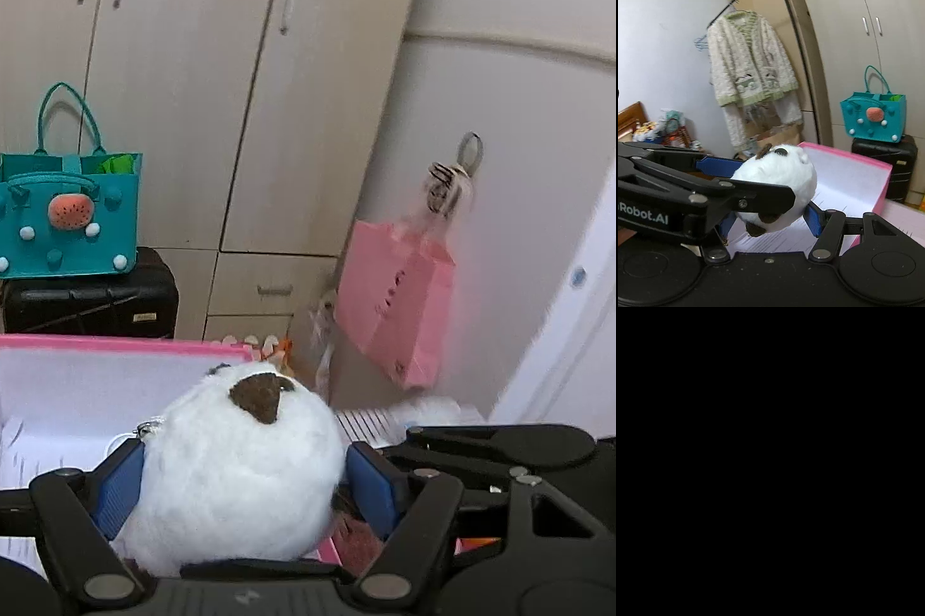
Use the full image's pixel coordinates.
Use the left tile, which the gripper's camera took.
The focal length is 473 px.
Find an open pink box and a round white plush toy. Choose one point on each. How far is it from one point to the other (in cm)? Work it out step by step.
Open pink box: pixel (36, 354), depth ≈ 31.8 cm
Round white plush toy: pixel (238, 475), depth ≈ 12.1 cm
Gap in the image plane ≈ 15.0 cm
Depth gap = 31.8 - 12.1 = 19.7 cm
Total distance = sqrt(gap in the image plane^2 + depth gap^2) = sqrt(15.0^2 + 19.7^2) = 24.8 cm
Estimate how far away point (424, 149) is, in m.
0.918
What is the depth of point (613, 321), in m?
0.642
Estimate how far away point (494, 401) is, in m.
0.719
